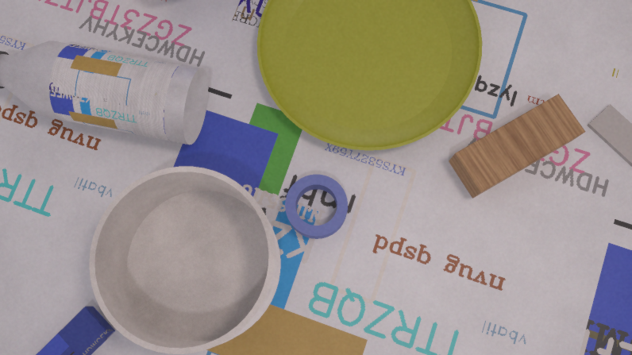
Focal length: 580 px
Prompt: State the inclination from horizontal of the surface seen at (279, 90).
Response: about 35 deg

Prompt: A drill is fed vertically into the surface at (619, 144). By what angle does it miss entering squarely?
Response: about 1 deg

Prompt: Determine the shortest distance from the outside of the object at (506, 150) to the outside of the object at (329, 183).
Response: about 9 cm

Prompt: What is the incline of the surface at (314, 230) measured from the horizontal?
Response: about 0 deg

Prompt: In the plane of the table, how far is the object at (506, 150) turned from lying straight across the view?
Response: about 30 deg

